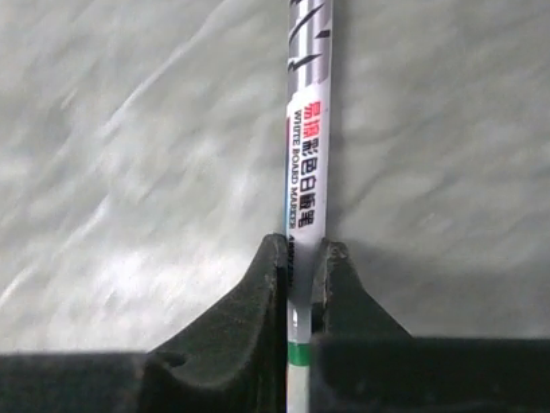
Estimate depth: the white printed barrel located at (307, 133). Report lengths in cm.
14.1 centimeters.

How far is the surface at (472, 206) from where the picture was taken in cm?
14.4 centimeters.

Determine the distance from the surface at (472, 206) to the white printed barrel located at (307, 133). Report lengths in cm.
4.6 centimeters.

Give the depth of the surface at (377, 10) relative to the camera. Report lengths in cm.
13.5 centimeters.

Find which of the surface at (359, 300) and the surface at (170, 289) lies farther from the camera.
The surface at (170, 289).

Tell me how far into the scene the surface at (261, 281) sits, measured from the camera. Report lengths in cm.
11.8 centimeters.

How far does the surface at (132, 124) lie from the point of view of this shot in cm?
15.3 centimeters.

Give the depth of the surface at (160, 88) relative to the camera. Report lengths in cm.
14.9 centimeters.

